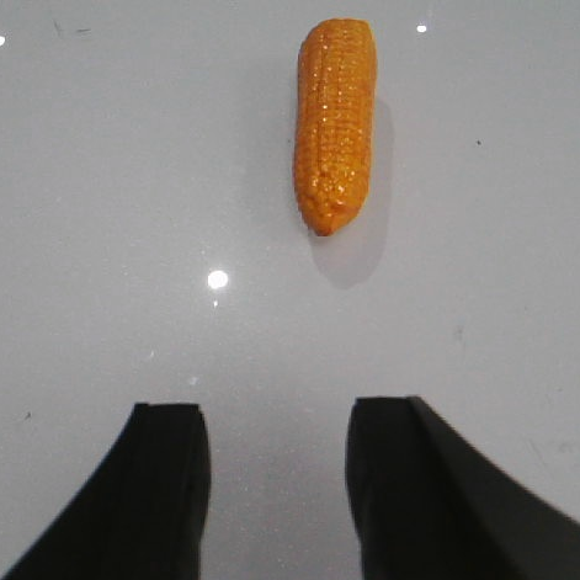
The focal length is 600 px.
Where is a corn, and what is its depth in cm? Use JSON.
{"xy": [338, 67], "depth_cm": 32.0}
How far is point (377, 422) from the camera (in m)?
0.101
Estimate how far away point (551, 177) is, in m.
0.320
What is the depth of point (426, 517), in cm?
8.1
